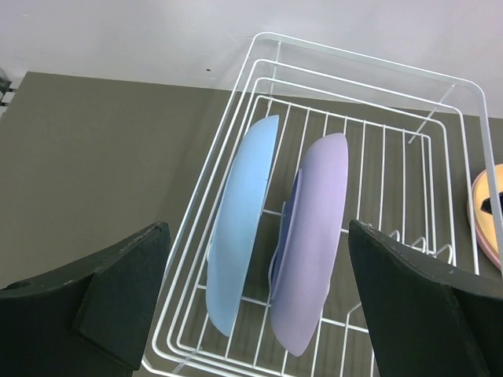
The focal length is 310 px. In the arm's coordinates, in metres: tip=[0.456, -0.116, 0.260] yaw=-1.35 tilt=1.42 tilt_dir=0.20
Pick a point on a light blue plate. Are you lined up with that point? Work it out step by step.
Light blue plate: at (240, 228)
Spot straight below the gripper: (248, 263)
Error right in the image ≈ -0.006 m
Error up in the image ≈ 0.020 m
Image right, in the arm's axes = (cos(yaw), sin(yaw)) = (cos(-1.35), sin(-1.35)) = (0.219, -0.976)
Image up, in the arm's axes = (-sin(yaw), cos(yaw)) = (0.976, 0.219)
Move = error right * image right + error up * image up = -0.006 * (0.219, -0.976) + 0.020 * (0.976, 0.219) = (0.018, 0.010) m
New position = tip + move = (0.456, -0.116) + (0.018, 0.010) = (0.474, -0.106) m
Length of the move = sqrt(0.018^2 + 0.010^2) = 0.021 m
Lined up (within 0.02 m)? 0.021 >= 0.02, so no
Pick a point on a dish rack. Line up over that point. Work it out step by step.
Dish rack: at (354, 55)
Spot straight below the gripper: (248, 263)
Error right in the image ≈ 0.152 m
Error up in the image ≈ 0.330 m
Image right, in the arm's axes = (cos(yaw), sin(yaw)) = (cos(-1.35), sin(-1.35)) = (0.219, -0.976)
Image up, in the arm's axes = (-sin(yaw), cos(yaw)) = (0.976, 0.219)
Move = error right * image right + error up * image up = 0.152 * (0.219, -0.976) + 0.330 * (0.976, 0.219) = (0.355, -0.076) m
New position = tip + move = (0.456, -0.116) + (0.355, -0.076) = (0.811, -0.192) m
Length of the move = sqrt(0.355^2 + (-0.076)^2) = 0.363 m
Lined up before the move (within 0.02 m)? 0.363 >= 0.02, so no
